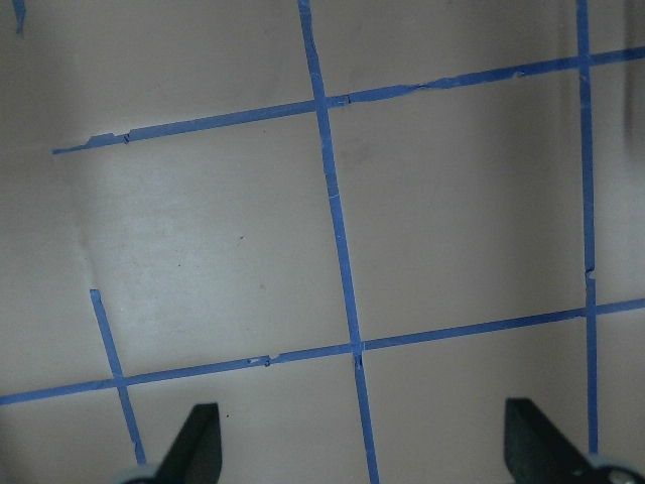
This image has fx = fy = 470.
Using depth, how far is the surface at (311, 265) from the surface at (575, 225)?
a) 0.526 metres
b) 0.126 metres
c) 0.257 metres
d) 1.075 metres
c) 0.257 metres
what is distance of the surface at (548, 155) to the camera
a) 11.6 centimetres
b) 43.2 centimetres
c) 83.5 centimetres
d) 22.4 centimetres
b) 43.2 centimetres
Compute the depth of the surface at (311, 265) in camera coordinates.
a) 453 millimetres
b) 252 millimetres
a) 453 millimetres
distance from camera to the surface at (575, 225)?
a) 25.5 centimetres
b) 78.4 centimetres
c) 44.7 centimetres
c) 44.7 centimetres
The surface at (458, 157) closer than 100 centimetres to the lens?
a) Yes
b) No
a) Yes
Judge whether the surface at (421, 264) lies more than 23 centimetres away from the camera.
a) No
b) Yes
b) Yes
